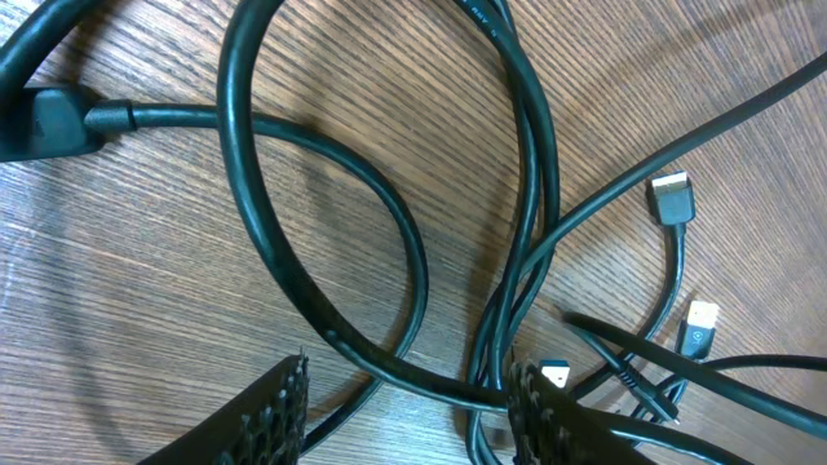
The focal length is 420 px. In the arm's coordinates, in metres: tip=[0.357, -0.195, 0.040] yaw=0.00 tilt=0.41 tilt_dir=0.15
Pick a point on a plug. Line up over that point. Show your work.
Plug: at (44, 131)
Where the gripper would land: (410, 381)
Offset right in the image ≈ -0.067 m
Offset up in the image ≈ 0.053 m
Image right, in the arm's axes = (cos(yaw), sin(yaw)) = (cos(0.00), sin(0.00)) = (1.000, 0.000)
Image up, in the arm's axes = (-sin(yaw), cos(yaw)) = (0.000, 1.000)
Move = offset right · image right + offset up · image up = -0.067 · (1.000, 0.000) + 0.053 · (0.000, 1.000) = (-0.067, 0.053) m
Goal = tip + move = (0.357, -0.195) + (-0.067, 0.053) = (0.290, -0.142) m
Distance to move = √((-0.067)² + 0.053²) = 0.085 m
Lined up already (within 0.02 m)? 0.085 ≥ 0.02, so no
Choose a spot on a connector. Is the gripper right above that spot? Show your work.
Connector: at (669, 194)
Where the gripper would land: (410, 381)
Offset right in the image ≈ 0.131 m
Offset up in the image ≈ 0.017 m
Image right, in the arm's axes = (cos(yaw), sin(yaw)) = (cos(0.00), sin(0.00)) = (1.000, 0.000)
Image up, in the arm's axes = (-sin(yaw), cos(yaw)) = (0.000, 1.000)
Move = offset right · image right + offset up · image up = 0.131 · (1.000, 0.000) + 0.017 · (0.000, 1.000) = (0.131, 0.017) m
Goal = tip + move = (0.357, -0.195) + (0.131, 0.017) = (0.488, -0.178) m
Distance to move = √(0.131² + 0.017²) = 0.132 m
Lined up (within 0.02 m)? 0.132 ≥ 0.02, so no
